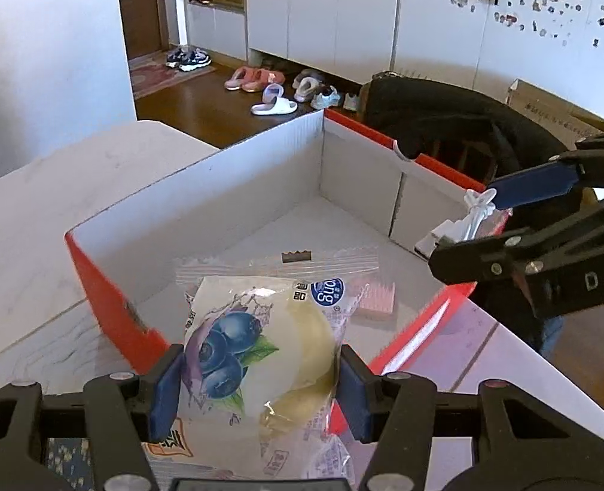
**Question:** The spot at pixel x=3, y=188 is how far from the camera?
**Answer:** 481 mm

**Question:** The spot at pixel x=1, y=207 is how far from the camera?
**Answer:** 456 mm

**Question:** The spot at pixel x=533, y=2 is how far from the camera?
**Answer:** 1306 mm

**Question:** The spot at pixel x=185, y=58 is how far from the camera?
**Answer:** 2629 mm

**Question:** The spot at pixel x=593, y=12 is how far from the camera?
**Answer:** 1160 mm

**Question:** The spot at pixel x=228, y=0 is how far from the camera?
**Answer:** 2373 mm

